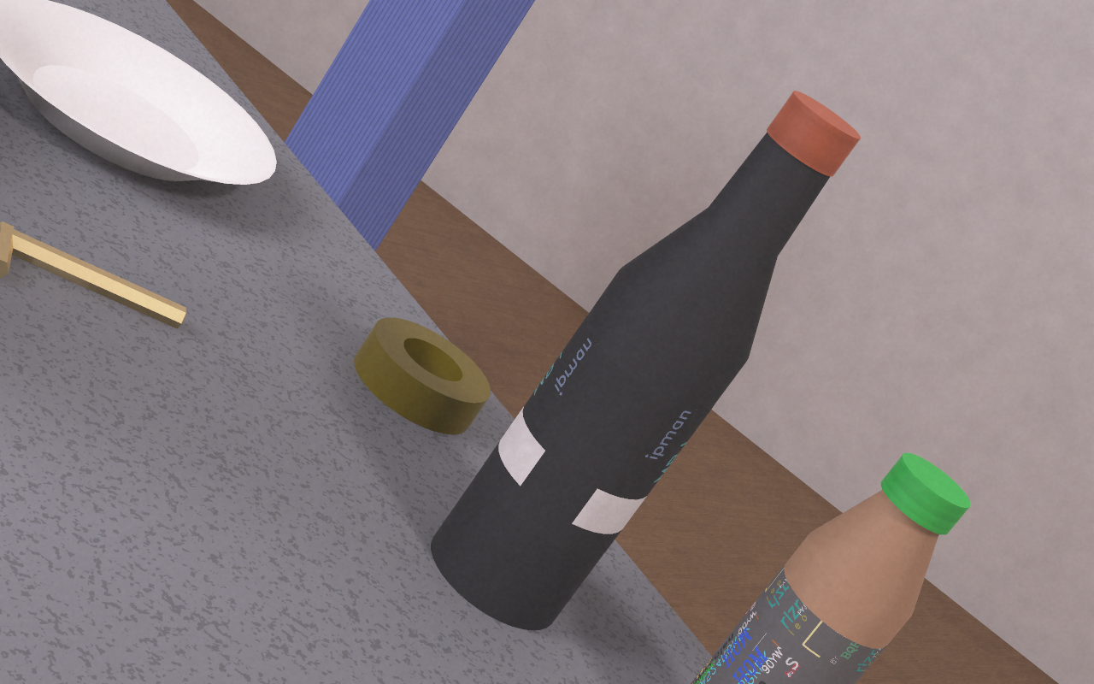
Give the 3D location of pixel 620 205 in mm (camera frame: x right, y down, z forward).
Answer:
(156, -292, 3787)

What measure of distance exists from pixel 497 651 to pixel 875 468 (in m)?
3.083

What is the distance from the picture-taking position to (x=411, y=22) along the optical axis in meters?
2.311

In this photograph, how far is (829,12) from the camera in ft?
11.714

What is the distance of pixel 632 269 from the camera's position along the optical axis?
2.184ft

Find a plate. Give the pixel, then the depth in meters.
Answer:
[129,97], 0.920 meters

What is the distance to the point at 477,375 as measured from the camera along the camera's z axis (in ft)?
2.746

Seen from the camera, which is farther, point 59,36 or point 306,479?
point 59,36

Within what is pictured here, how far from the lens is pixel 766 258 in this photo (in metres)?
0.655

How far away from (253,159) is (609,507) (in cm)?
33.0

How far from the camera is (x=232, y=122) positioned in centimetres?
93.8

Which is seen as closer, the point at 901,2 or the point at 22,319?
the point at 22,319

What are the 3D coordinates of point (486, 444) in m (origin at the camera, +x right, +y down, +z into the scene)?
(-0.028, 0.048, 0.828)

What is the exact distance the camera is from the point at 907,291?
3.598 meters

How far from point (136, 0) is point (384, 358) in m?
0.387

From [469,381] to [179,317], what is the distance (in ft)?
0.487

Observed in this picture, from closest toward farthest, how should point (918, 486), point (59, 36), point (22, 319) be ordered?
point (918, 486), point (22, 319), point (59, 36)

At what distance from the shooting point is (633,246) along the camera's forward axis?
3.789 metres
